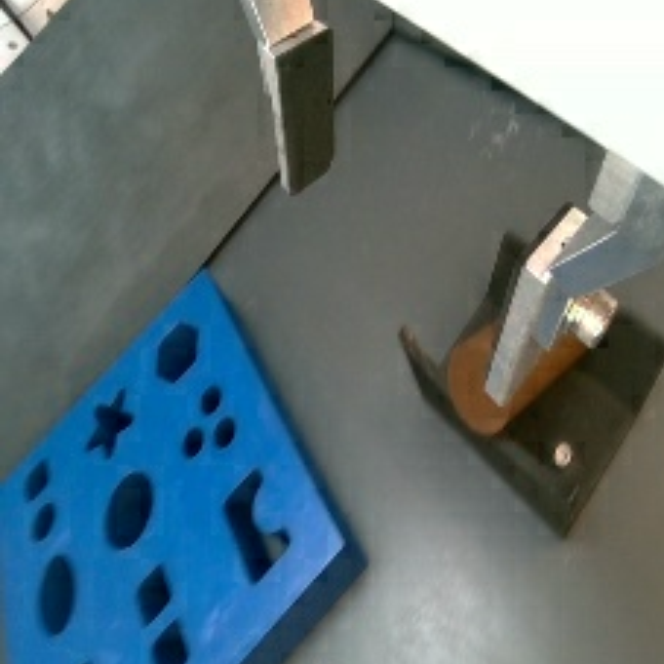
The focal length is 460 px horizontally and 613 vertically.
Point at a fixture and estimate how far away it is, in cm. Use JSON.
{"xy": [566, 413], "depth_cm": 30.1}
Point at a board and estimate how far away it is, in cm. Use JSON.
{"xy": [171, 516], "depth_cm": 31.8}
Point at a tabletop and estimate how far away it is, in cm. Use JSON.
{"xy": [408, 530], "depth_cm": 31.4}
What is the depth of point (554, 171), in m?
0.380
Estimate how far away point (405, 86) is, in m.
0.475
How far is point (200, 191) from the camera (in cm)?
45.7
